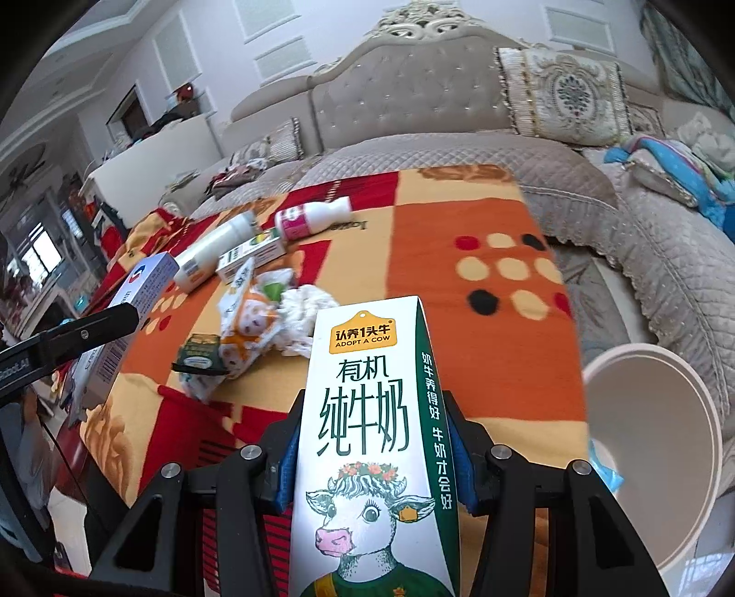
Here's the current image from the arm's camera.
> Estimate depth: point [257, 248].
14.4 inches.
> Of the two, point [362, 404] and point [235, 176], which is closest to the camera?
That's point [362, 404].
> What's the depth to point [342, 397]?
Depth: 3.6 inches.
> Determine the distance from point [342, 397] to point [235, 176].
66.6 inches or so.
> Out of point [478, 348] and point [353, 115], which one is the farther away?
Point [353, 115] is more distant.
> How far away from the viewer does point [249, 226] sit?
Point [249, 226] sits about 15.9 inches away.
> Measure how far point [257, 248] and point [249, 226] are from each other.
It comes to 2.9 inches.
